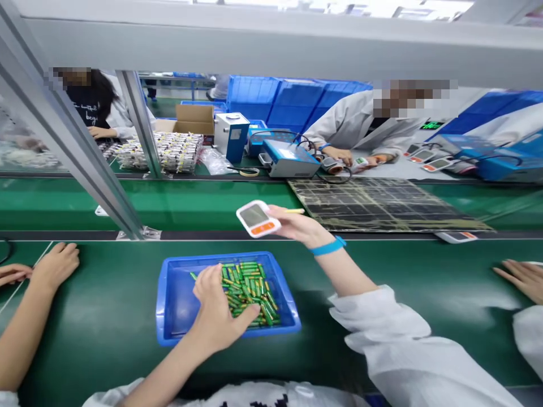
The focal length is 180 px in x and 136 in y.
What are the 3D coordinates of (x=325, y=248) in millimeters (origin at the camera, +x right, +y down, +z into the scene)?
(91, 107, 370)

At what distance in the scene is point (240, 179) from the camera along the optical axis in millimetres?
753

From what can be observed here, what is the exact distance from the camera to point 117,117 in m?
0.70

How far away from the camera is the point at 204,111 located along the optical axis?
1.28m

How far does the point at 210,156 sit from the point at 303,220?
0.61 metres

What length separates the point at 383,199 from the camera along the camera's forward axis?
0.84m

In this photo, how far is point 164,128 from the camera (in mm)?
1232

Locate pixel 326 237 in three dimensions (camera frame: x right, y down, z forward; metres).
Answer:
(0.091, 0.082, 0.367)

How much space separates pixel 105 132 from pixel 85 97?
0.674 ft

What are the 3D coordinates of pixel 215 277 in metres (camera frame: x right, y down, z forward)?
(-0.086, 0.158, 0.272)

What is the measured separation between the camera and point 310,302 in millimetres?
499

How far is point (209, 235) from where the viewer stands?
48.5 cm

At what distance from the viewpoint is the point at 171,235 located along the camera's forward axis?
0.44m

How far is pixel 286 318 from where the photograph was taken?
0.38m

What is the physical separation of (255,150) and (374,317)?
0.83 metres
